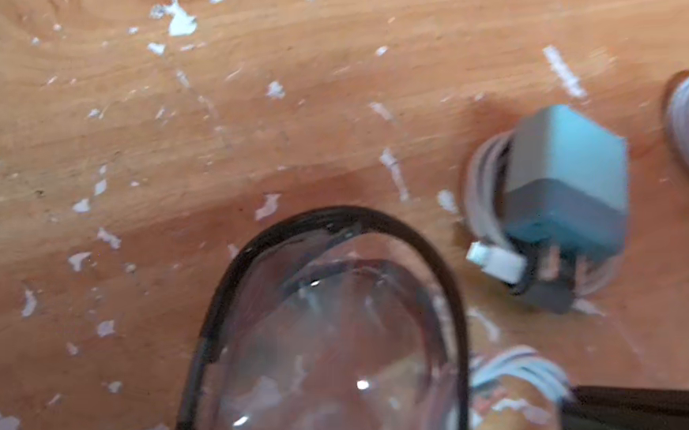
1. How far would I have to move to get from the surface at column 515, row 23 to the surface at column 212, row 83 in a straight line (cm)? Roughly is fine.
14 centimeters
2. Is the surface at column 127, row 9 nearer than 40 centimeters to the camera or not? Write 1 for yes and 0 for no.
1
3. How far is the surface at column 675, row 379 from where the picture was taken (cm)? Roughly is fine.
22 centimeters
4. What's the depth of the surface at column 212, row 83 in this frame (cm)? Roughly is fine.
20 centimeters
